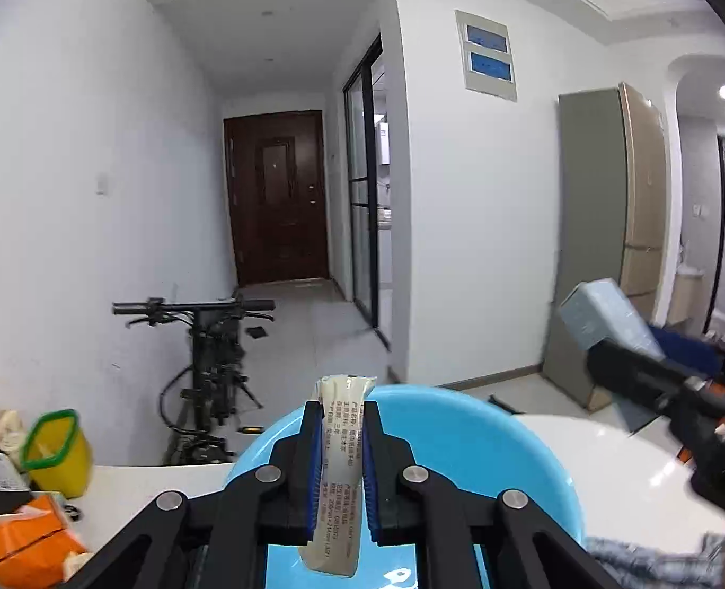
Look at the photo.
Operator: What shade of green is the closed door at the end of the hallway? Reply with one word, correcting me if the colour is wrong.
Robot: Brown
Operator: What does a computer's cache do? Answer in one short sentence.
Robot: It keeps frequently used data close at hand so it can be reached faster.
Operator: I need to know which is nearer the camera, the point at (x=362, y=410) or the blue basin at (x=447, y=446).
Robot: point at (x=362, y=410)
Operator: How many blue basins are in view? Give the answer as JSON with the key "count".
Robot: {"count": 1}
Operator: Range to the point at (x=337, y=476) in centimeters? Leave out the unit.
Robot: 10
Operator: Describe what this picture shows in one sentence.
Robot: A black gripper holds a pale printed packet over a blue basin on a white table, with a hallway, a folded bike or scooter and a fridge in the background.
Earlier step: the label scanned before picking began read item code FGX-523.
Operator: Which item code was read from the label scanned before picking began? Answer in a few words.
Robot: Item code FGX-523
